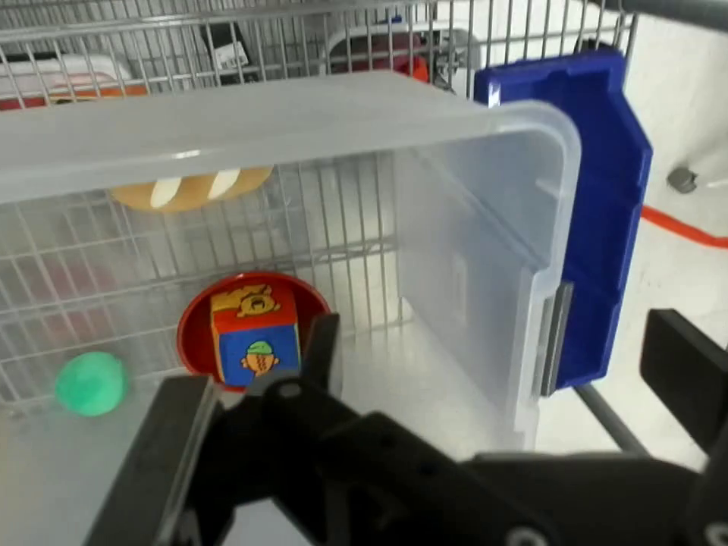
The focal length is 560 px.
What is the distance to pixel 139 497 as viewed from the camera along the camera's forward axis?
87mm

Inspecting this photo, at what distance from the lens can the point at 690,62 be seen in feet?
4.421

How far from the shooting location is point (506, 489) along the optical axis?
8.5cm

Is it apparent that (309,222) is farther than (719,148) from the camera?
No

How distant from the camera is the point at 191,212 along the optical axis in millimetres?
552

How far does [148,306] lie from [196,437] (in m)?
0.535

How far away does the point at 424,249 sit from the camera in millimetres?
552

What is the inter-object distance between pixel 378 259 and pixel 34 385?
391mm

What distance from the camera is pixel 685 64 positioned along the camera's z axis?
1.349 meters

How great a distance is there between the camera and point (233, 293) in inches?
22.15

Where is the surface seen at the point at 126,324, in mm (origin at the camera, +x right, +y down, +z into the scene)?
(-250, 55, 604)

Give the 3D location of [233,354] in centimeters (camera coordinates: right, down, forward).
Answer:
(-12.3, 7.8, 53.7)

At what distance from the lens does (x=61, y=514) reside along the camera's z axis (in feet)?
1.734

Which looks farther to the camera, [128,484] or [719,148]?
[719,148]

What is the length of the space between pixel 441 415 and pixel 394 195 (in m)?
0.279

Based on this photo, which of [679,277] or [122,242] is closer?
[122,242]

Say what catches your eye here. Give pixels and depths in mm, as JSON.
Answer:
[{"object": "cube", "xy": [255, 337], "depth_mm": 533}]

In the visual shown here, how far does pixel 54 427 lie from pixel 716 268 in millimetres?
1877
